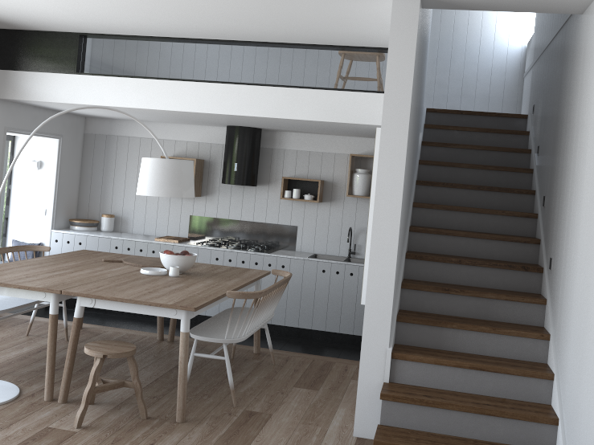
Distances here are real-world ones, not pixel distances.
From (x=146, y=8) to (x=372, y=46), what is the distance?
1998 millimetres

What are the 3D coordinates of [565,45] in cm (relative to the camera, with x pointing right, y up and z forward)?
(196, 130, 513)

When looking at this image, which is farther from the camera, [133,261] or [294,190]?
[294,190]

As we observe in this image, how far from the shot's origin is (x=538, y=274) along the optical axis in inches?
205

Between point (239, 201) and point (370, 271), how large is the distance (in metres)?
4.16

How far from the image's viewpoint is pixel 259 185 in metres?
8.48

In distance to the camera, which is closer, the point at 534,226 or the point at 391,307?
the point at 391,307

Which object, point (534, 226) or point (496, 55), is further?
point (496, 55)

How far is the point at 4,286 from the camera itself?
4.80 meters

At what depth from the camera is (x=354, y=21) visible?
5.31 m

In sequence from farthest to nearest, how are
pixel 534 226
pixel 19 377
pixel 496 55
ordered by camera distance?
pixel 496 55, pixel 534 226, pixel 19 377

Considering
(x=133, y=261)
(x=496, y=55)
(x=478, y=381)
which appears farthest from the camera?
(x=496, y=55)

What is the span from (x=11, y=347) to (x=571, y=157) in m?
4.64

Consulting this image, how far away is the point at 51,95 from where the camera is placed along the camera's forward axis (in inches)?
272

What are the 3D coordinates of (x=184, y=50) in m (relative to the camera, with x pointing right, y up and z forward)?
(-1.08, 1.64, 6.69)

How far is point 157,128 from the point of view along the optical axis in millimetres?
8716

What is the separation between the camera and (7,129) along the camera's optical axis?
7.32 m

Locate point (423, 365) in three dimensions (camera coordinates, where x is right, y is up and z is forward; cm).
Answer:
(81, -90, 457)

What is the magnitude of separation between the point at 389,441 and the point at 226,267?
285 cm

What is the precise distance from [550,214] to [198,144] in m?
4.66

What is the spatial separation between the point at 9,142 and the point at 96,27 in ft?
8.54

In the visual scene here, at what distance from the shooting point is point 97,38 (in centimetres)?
686

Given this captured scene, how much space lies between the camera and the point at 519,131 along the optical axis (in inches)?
265
